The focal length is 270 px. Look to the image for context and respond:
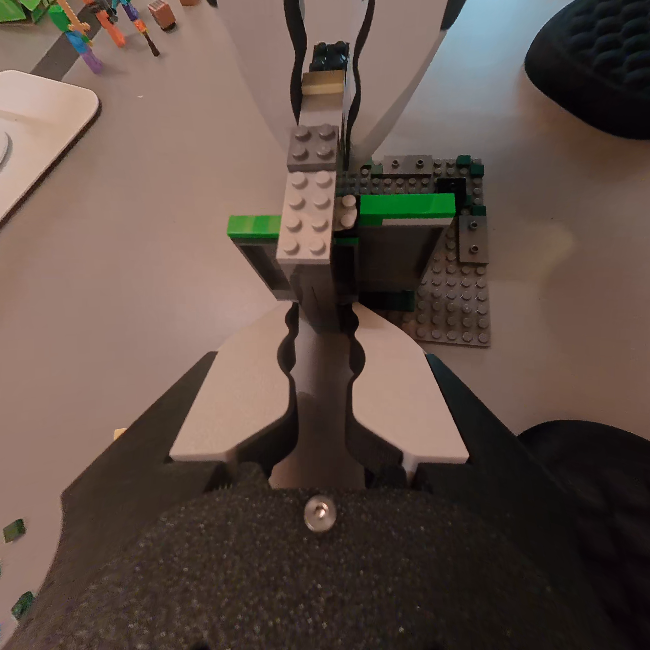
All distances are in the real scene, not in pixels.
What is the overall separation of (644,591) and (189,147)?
1.168ft

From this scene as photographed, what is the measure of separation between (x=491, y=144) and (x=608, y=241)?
0.097 meters

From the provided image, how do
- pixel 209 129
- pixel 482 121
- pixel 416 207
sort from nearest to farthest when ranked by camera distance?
pixel 416 207
pixel 482 121
pixel 209 129

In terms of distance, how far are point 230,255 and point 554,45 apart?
0.265 m

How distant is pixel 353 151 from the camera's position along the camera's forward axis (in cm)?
11.5

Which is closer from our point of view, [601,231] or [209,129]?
[601,231]

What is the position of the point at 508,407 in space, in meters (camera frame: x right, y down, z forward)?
(0.094, 0.042, 0.140)

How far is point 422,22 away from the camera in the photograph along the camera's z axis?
0.081 m

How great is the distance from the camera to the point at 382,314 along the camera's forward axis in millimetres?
161

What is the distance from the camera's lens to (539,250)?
0.162 metres

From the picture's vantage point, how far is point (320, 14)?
10.10 inches

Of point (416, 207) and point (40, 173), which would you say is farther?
point (40, 173)

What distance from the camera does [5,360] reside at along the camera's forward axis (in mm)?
185

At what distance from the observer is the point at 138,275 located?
0.634ft

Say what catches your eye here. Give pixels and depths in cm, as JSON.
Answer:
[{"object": "dark grey studded baseplate", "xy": [453, 306], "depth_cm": 15.6}, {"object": "white board", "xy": [42, 116], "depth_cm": 25.6}]

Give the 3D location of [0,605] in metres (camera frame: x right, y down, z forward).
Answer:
(-0.167, 0.144, 0.140)

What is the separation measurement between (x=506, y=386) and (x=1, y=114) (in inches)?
19.21

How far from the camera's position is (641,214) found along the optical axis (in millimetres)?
161
